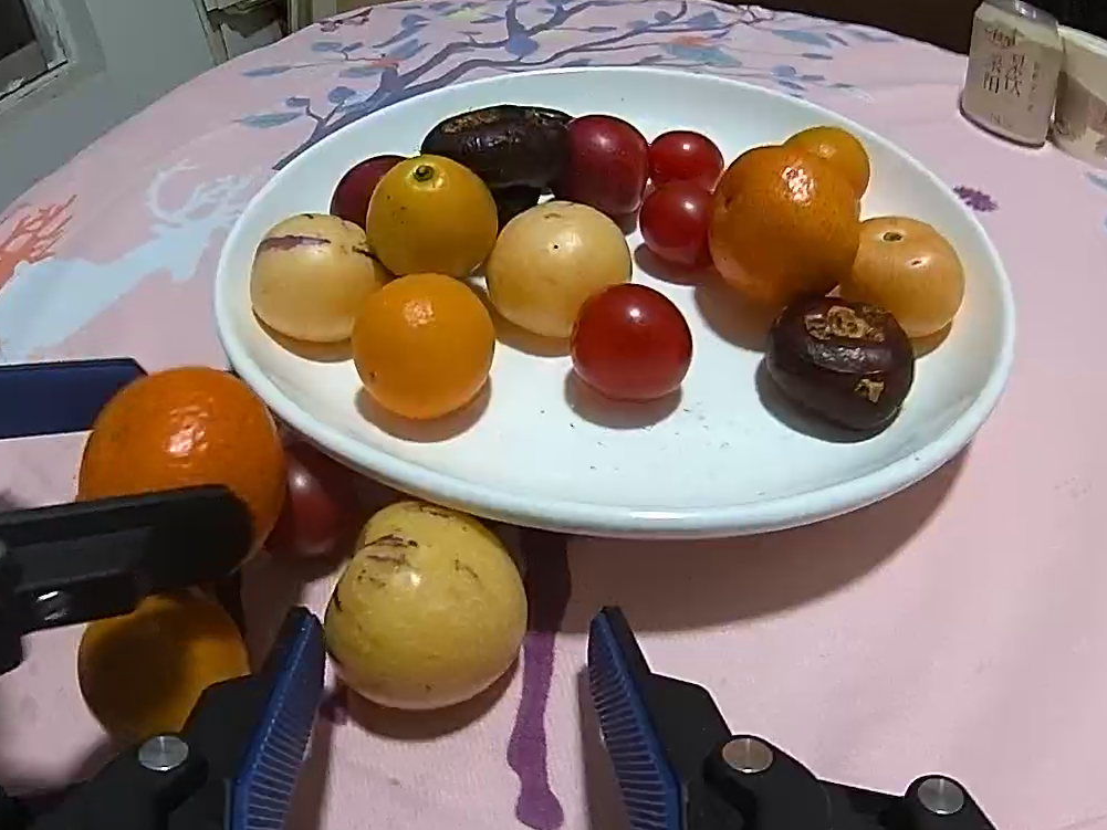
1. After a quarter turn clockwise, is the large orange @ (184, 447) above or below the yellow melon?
above
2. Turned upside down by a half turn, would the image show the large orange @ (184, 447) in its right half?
yes
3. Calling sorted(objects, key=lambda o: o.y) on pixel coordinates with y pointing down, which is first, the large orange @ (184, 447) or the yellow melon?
the large orange
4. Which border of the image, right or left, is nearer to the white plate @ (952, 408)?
right
